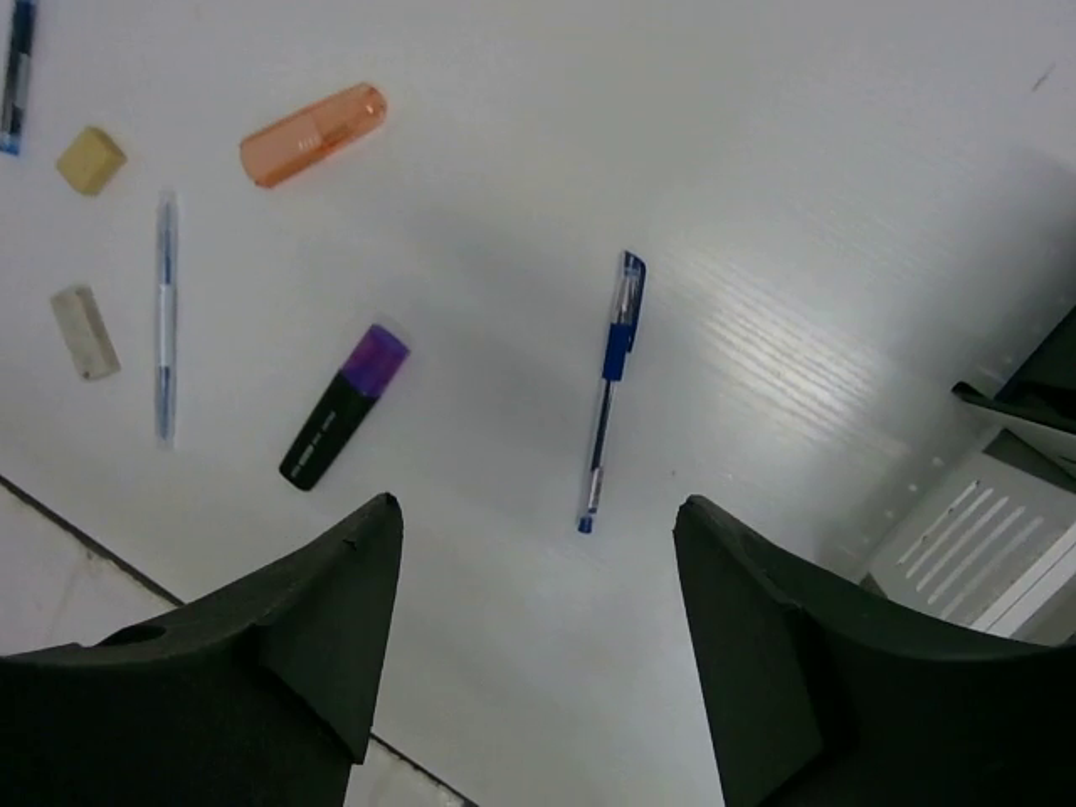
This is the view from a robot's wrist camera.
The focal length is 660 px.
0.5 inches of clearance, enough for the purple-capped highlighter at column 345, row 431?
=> no
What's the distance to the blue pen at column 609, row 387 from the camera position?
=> roughly 13.7 inches
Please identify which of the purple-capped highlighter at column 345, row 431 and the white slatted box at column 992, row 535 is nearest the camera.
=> the white slatted box
